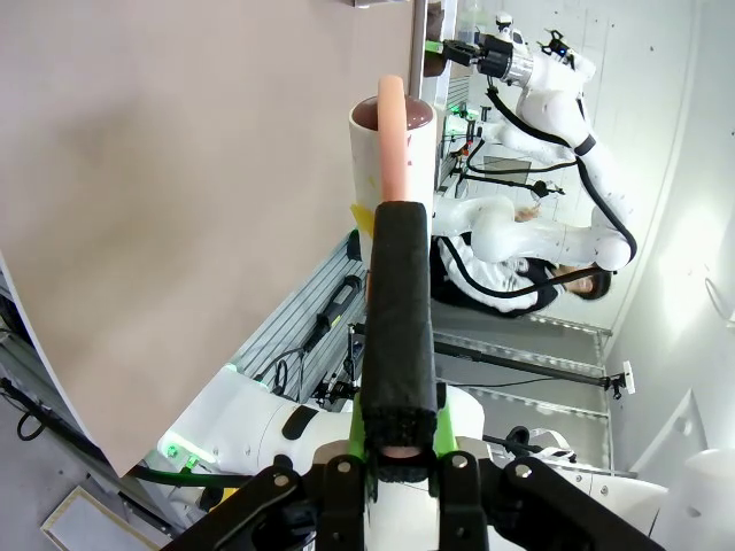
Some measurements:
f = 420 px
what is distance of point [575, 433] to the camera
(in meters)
The camera is 3.064m from point [575, 433].
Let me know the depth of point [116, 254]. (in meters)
Its depth is about 0.234m.
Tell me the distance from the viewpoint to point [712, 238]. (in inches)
Somewhere near 88.4in.
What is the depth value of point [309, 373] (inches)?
The camera is 36.9in from point [309, 373].
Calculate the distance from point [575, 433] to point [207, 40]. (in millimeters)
Around 3682mm.
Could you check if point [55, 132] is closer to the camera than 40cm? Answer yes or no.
yes
